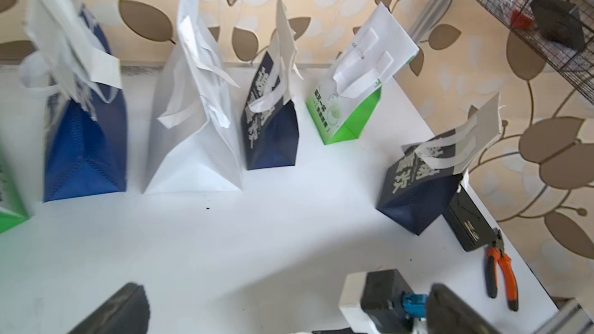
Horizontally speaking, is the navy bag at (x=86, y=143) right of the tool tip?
No

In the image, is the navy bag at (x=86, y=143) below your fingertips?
No

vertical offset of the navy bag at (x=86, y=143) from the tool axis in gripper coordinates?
Down by 3.0 inches

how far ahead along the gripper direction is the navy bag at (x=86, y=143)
9.9 inches

